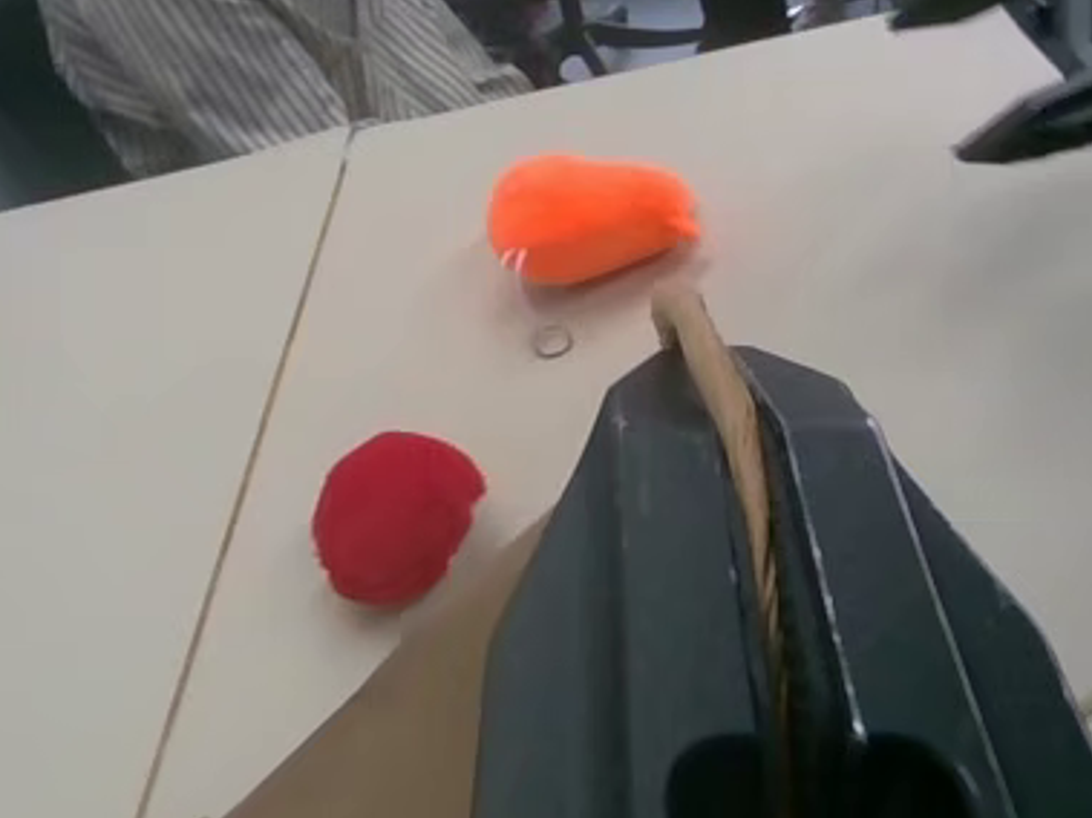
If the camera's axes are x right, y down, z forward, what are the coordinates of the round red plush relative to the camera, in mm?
-65, 70, 391

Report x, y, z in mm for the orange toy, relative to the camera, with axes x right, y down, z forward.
-5, -36, 518

